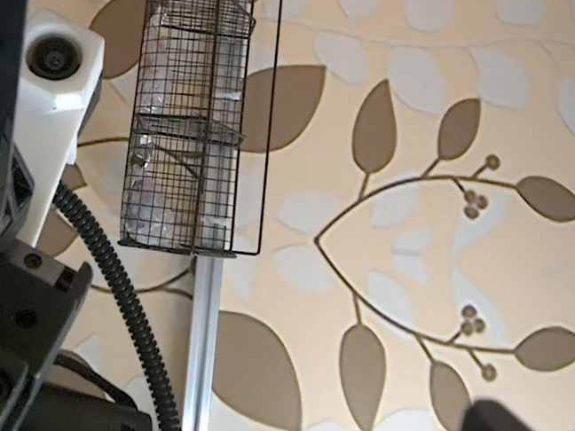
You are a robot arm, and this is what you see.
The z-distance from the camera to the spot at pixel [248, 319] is 28.7 in.
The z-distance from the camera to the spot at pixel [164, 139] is 24.4 in.
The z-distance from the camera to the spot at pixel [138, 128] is 23.3 in.
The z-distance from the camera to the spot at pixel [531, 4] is 31.4 in.
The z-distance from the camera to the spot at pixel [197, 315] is 27.2 in.
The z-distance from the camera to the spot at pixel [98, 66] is 8.6 in.
